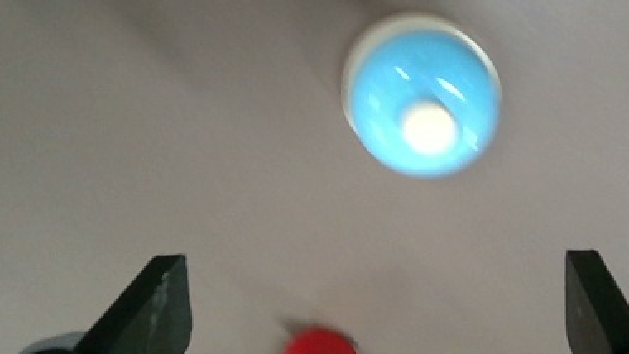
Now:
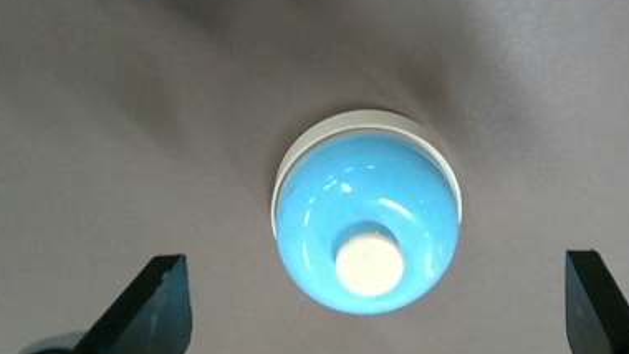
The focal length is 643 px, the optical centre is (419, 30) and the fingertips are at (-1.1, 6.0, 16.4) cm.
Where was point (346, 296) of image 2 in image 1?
[412, 157]
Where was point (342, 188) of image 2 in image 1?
[403, 72]
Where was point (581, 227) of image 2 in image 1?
[601, 105]
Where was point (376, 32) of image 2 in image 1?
out of view
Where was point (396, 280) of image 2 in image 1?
[451, 141]
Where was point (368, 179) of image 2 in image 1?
[423, 65]
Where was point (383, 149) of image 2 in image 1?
[433, 42]
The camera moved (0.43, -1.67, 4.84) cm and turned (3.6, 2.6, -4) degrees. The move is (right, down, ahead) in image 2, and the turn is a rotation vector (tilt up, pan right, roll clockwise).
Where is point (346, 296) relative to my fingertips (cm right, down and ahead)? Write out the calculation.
Match in image 1: (412, 157)
Lens distortion: small
Without the rotation = (412, 157) rotated by (-3.6, -2.6, 4) degrees = (372, 198)
Shift in y = 198 − 296 = -98 px
Pixels from centre = 198 − 30 = 168 px
Depth = (focal length × move down − pixels from centre × move ahead) / shift = (643 × (-1.67) − 168 × 4.84) / (-98) = (-1073.81 − 813.12) / (-98) = -1886.93 / (-98) = 19.3 cm
Right of the camera = (x − centre x) × depth / focal length = (346 − 419) × 19.3 / 643 = -2.2 cm
Down from the camera = (y − centre y) × depth / focal length = (296 − 30) × 19.3 / 643 = 8.0 cm
Offset = (right, down, depth) − fingertips = (-2.2, 8.0, 19.3) − (-1.1, 6.0, 16.4) = (-1.1, 2.0, 2.9) cm
Would the fingertips close on that exact spot? no
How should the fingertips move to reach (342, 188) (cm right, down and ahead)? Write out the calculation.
Match in image 1: (403, 72)
Lens distortion: small
Without the rotation = (403, 72) rotated by (-3.6, -2.6, 4) degrees = (369, 111)
Shift in y = 111 − 188 = -77 px
Pixels from centre = 111 − 30 = 81 px
Depth = (focal length × move down − pixels from centre × move ahead) / shift = (643 × (-1.67) − 81 × 4.84) / (-77) = (-1073.81 − 392.04) / (-77) = -1465.85 / (-77) = 19.0 cm
Right of the camera = (x − centre x) × depth / focal length = (342 − 419) × 19.0 / 643 = -2.3 cm
Down from the camera = (y − centre y) × depth / focal length = (188 − 30) × 19.0 / 643 = 4.7 cm
Offset = (right, down, depth) − fingertips = (-2.3, 4.7, 19.0) − (-1.1, 6.0, 16.4) = (-1.2, -1.3, 2.6) cm
Would the fingertips close on that exact spot? no
